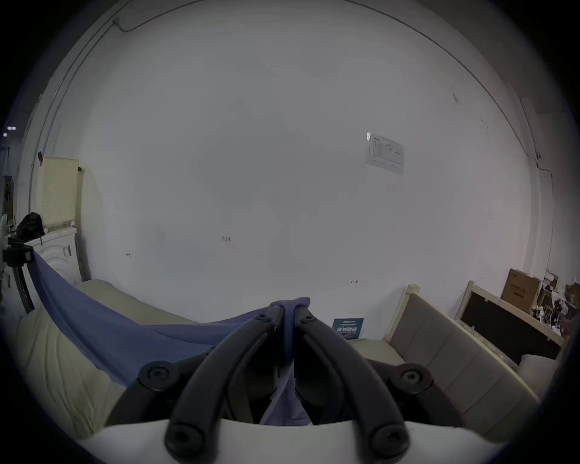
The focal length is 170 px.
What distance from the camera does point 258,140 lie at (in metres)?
0.647

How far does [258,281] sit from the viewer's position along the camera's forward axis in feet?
2.419

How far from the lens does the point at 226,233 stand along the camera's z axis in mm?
699

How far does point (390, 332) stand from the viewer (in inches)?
29.86

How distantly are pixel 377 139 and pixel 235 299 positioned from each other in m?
1.017

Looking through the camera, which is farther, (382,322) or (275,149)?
(382,322)

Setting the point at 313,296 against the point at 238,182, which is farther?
the point at 313,296

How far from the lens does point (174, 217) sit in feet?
2.209

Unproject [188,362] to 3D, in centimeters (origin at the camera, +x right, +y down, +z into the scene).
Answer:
(-4.3, 5.5, 5.0)

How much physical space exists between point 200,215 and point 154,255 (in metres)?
0.361

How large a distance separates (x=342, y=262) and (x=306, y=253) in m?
0.174

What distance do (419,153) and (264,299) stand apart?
109.6 cm

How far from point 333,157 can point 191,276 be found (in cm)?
84.6

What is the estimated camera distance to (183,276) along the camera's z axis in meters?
0.715

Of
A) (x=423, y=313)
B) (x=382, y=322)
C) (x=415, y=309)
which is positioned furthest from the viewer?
(x=382, y=322)

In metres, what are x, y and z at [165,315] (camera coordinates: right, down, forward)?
(-0.668, 0.447, 0.694)

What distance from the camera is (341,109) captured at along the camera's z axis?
2.100 ft

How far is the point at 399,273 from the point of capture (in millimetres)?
771

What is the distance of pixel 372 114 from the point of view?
647 mm

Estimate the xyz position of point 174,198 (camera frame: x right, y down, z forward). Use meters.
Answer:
(-0.526, -0.153, 0.661)

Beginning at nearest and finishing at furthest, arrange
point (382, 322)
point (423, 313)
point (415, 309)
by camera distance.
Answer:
point (423, 313) < point (415, 309) < point (382, 322)

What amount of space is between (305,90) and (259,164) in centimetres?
42.9

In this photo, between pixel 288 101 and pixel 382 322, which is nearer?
pixel 288 101
